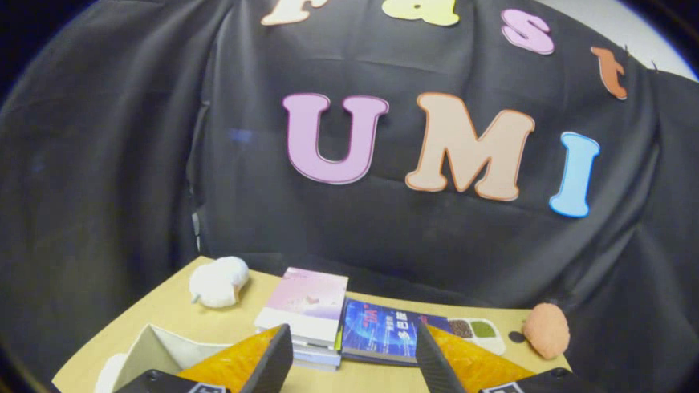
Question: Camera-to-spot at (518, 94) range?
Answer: 63 centimetres

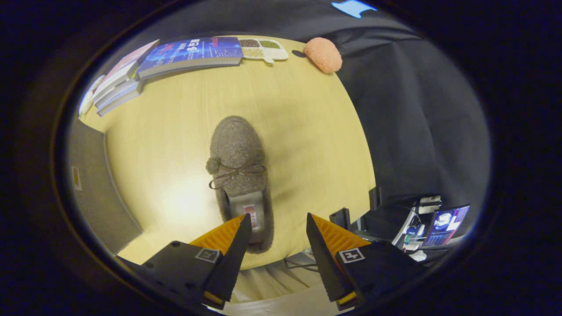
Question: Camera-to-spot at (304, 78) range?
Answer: 36 centimetres

